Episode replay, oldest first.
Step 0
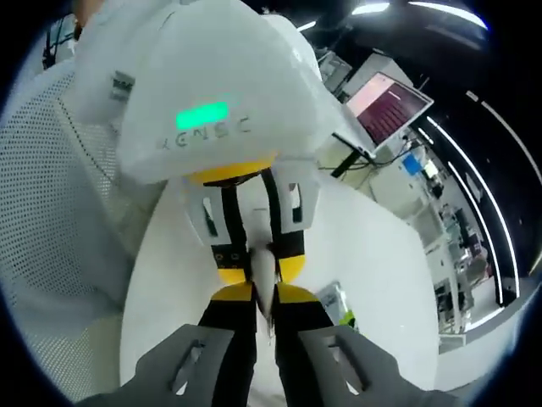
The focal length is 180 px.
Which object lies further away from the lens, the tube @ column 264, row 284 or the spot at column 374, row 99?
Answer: The spot at column 374, row 99
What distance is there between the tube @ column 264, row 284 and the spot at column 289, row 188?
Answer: ~62 mm
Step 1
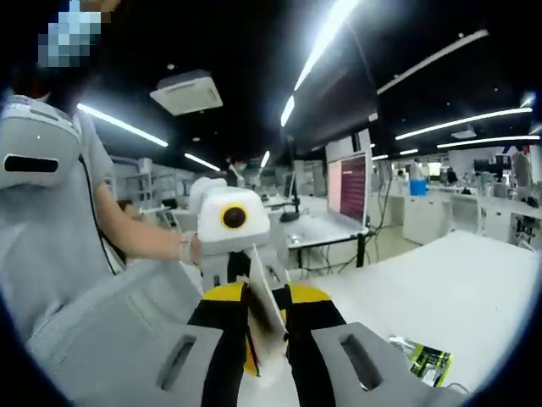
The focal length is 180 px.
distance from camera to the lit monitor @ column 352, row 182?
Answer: ~565 mm
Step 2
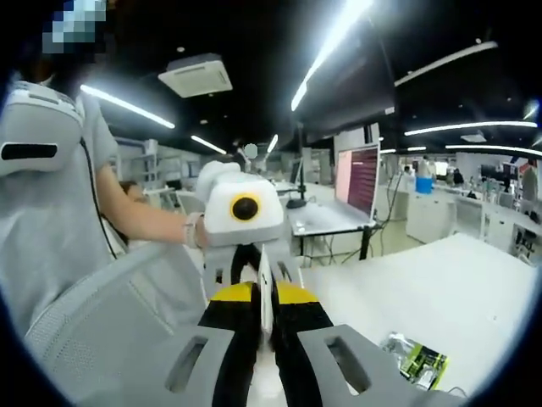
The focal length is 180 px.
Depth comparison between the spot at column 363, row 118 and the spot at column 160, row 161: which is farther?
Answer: The spot at column 160, row 161
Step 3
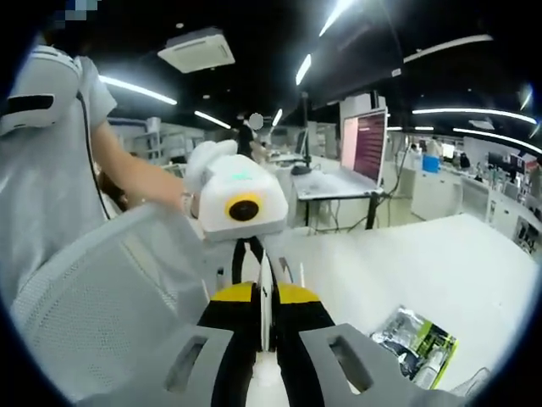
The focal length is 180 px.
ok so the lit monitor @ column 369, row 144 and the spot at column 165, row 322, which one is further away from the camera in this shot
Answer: The lit monitor @ column 369, row 144
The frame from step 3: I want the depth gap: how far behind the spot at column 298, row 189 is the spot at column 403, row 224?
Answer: ~1421 mm
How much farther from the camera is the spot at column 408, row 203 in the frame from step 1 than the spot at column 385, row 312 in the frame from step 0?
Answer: 1864 mm
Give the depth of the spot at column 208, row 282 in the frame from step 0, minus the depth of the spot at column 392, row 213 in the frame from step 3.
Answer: -2153 mm
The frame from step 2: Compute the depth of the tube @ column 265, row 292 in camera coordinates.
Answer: ~97 mm
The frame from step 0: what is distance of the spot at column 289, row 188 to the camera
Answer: ~104 mm
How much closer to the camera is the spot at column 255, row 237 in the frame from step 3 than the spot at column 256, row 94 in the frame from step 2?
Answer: 2891 mm
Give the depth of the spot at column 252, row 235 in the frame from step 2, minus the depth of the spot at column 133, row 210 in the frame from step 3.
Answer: -44 mm
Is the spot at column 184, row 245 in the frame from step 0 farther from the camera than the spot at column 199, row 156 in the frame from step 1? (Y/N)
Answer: N
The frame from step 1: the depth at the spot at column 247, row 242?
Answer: ~184 mm
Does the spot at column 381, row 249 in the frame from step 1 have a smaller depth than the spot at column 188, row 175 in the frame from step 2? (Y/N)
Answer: Y
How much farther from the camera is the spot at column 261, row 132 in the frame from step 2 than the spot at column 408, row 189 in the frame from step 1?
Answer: 2281 mm
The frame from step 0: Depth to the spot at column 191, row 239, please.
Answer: ~211 mm
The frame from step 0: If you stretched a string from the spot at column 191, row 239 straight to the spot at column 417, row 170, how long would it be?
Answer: ~3158 mm
